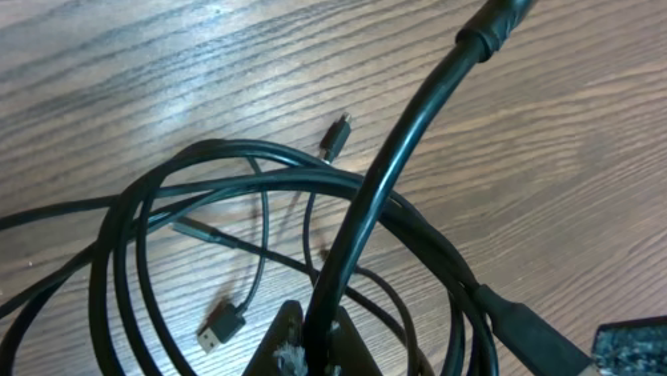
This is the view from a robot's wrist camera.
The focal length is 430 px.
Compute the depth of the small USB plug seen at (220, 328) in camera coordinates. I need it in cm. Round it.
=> 26 cm.
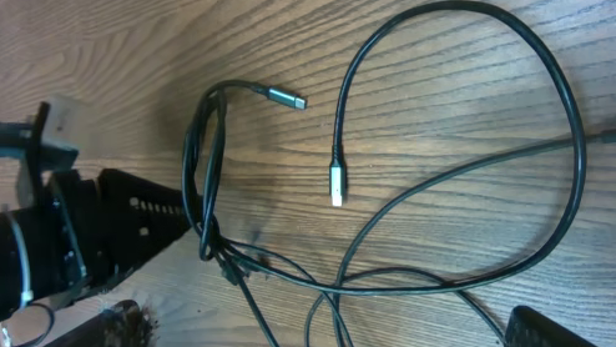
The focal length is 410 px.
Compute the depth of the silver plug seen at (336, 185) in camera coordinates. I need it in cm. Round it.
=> 29 cm.
